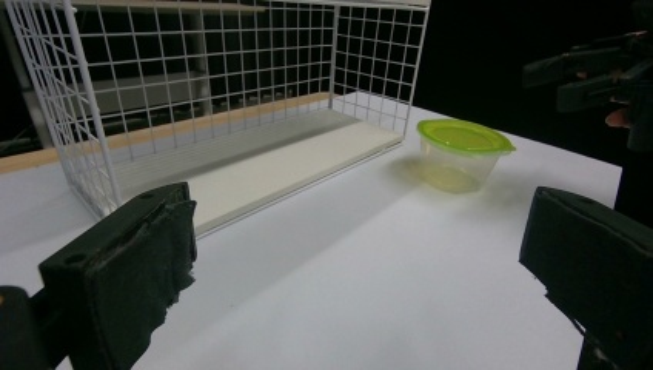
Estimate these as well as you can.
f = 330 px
> Please give distance of the yellow-green lid at (462, 136) from point (70, 191). I need it in cm.
42.8
> What's the camera's distance to point (609, 302)? I need it in cm.
6.8
> Tell me if the yellow-green lid at (462, 136) is farther away than point (313, 269).
yes
> Which of these two is further from the camera: point (93, 222), point (539, 144)?
point (539, 144)
> What's the 3D distance point (539, 144) to point (387, 193)? I need it in cm.
35.0
> Point (387, 193): less than 30 centimeters from camera?
no
